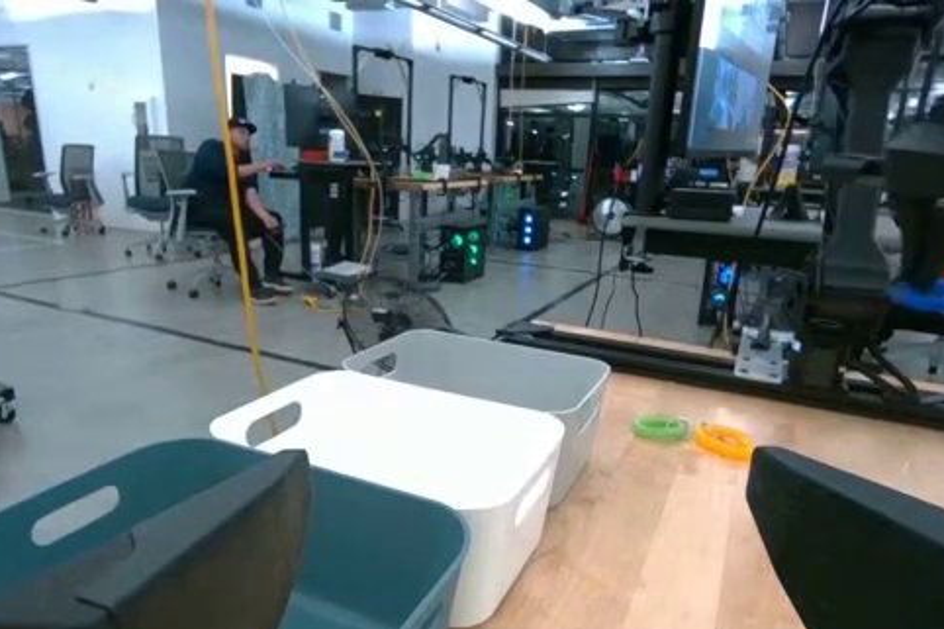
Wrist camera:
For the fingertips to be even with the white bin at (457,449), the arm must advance 30.7 centimetres.
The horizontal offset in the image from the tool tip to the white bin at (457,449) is 1.7 centimetres left.
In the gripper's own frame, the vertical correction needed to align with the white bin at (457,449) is 15.9 centimetres down.
